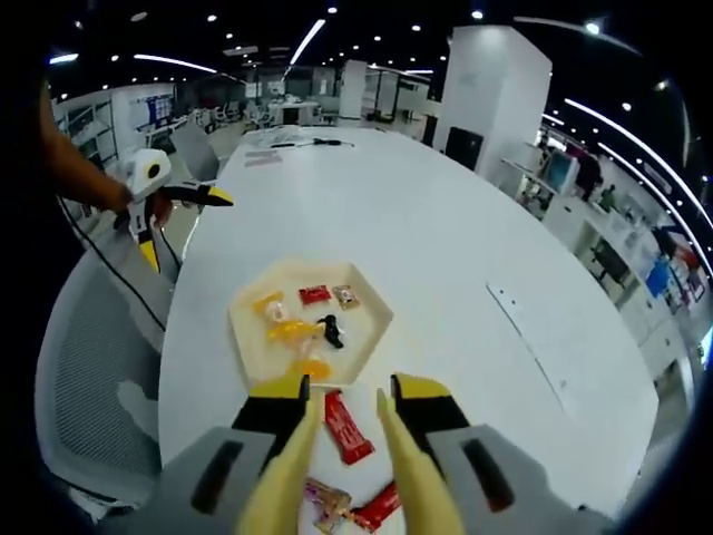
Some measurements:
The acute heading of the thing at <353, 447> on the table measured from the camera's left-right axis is 60°.
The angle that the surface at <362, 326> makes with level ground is 3°.
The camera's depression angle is 42°.
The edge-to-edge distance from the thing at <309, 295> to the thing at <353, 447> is 5.2 in.
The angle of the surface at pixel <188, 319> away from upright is 90°.
